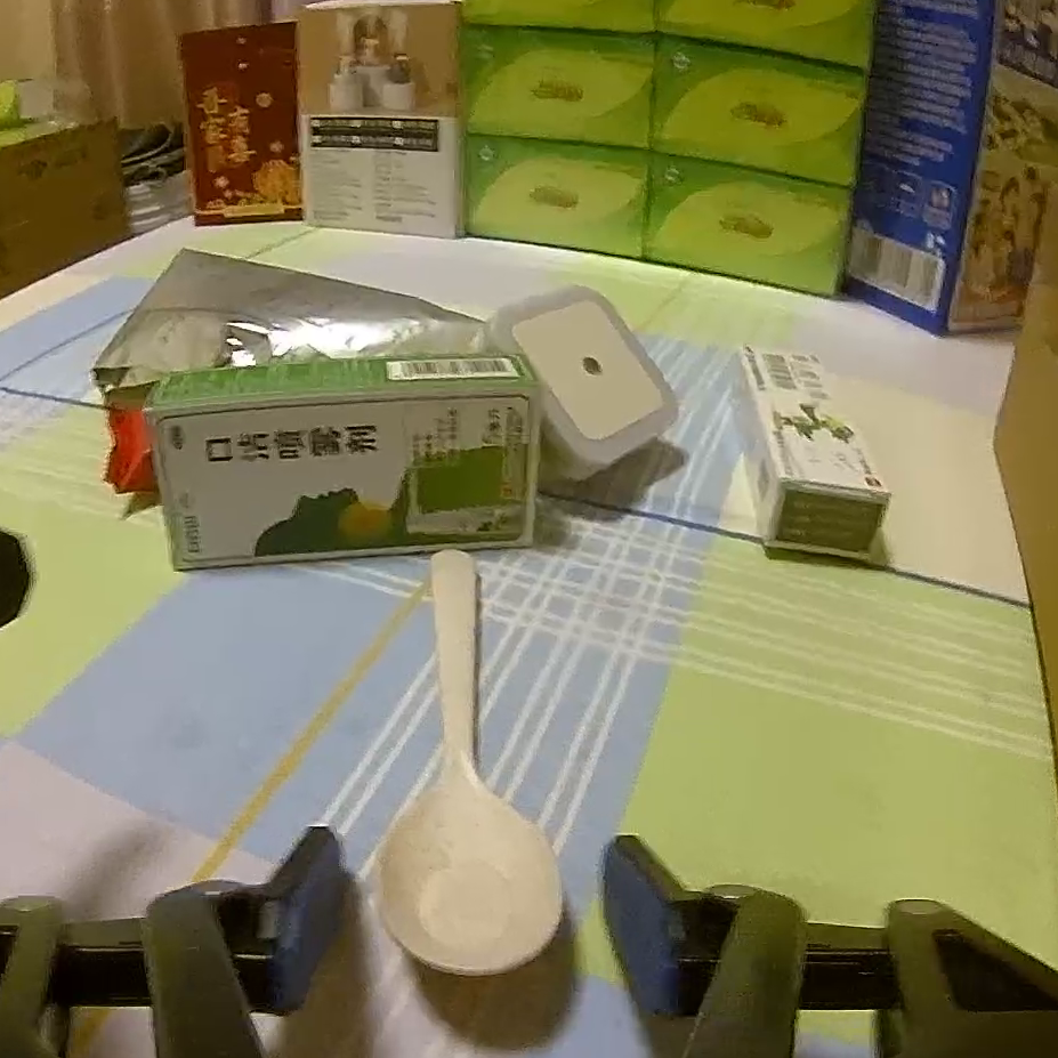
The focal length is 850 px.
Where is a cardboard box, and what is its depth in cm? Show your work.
Position in the image: (300, 459)
Edge pixels: (157, 471), (537, 443)
Apparent size = sqrt((537 - 157)^2 + (471 - 443)^2) = 381 px
Real size: about 11.0 cm
Distance = focal length * real size / apparent size = 850 * 11.0 / 381 = 24.5 cm
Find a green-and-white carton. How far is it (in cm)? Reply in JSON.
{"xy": [529, 83], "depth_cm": 45.9}
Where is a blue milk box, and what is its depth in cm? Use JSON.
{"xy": [998, 53], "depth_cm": 32.3}
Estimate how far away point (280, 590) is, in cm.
24.1
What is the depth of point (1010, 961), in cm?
7.0
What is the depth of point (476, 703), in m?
0.21
